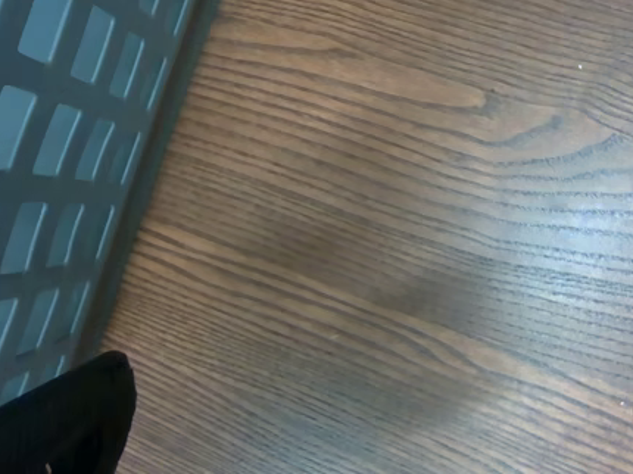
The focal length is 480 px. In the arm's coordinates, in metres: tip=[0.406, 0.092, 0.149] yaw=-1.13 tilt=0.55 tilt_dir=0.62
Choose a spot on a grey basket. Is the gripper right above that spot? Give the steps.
Grey basket: pixel (53, 41)
Where the gripper would land: (408, 299)
Error right in the image: about -0.109 m
Error up in the image: about 0.091 m
Image right, in the arm's axes = (cos(yaw), sin(yaw)) = (cos(-1.13), sin(-1.13)) = (0.427, -0.904)
Image up, in the arm's axes = (-sin(yaw), cos(yaw)) = (0.904, 0.427)
Move = error right * image right + error up * image up = -0.109 * (0.427, -0.904) + 0.091 * (0.904, 0.427) = (0.036, 0.137) m
New position = tip + move = (0.406, 0.092) + (0.036, 0.137) = (0.442, 0.229) m
Distance to move = sqrt(0.036^2 + 0.137^2) = 0.142 m
Lined up (within 0.02 m)? 0.142 >= 0.02, so no
